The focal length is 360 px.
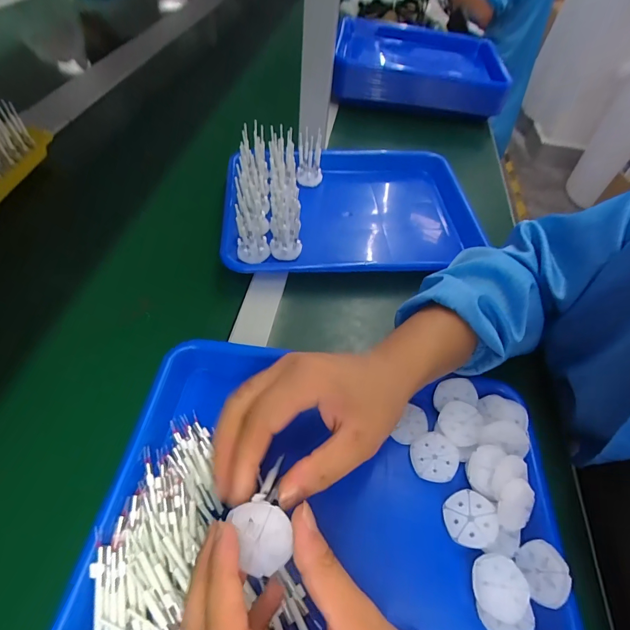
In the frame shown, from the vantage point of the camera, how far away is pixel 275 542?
0.191 metres

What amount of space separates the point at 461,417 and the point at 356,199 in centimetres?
33.9

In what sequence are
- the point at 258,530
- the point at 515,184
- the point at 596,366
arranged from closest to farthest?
the point at 258,530 < the point at 596,366 < the point at 515,184

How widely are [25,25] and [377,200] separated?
4.653 ft

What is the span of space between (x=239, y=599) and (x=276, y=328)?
25.2 centimetres

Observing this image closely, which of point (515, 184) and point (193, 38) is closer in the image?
point (193, 38)

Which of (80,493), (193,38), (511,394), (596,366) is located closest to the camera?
(596,366)

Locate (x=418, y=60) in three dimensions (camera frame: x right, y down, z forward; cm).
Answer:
(22.7, -56.1, 80.3)

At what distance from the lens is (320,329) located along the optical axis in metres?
0.395

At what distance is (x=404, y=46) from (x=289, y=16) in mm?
251

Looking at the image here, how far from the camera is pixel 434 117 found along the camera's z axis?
715 millimetres

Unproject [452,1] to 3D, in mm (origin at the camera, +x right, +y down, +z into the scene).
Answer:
(355, -810, 940)

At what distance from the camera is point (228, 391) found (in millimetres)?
335

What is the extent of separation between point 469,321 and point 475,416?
0.087 m

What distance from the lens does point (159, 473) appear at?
0.922ft

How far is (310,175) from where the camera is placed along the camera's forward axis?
20.76 inches

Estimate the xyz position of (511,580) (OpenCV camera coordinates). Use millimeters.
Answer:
(139, 188, 258)

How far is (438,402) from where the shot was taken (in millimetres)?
335

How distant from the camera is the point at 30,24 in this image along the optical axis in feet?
3.826

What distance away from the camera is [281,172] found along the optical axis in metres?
0.504

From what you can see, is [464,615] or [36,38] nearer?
[464,615]

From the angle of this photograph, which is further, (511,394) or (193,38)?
(193,38)

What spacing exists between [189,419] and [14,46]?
1.596 metres
